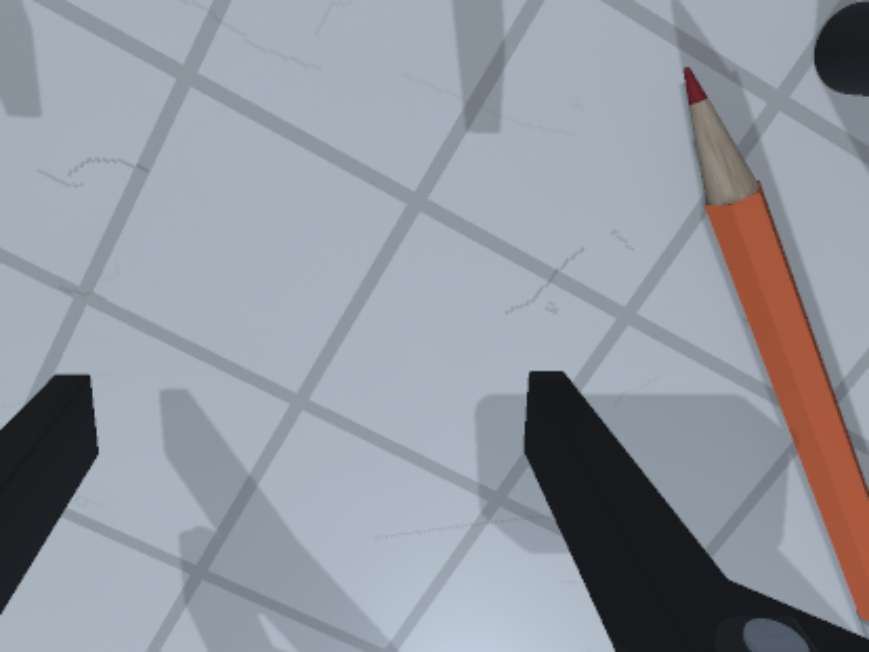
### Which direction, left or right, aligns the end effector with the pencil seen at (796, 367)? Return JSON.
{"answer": "right"}

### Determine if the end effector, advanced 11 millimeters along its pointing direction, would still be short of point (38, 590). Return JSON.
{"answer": true}

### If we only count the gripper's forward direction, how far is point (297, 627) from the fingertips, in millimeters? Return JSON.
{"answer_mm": 25}

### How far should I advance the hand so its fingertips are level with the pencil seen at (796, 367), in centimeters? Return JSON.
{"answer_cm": 1.4}

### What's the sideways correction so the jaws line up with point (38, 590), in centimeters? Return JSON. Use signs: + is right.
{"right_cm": -6.1}

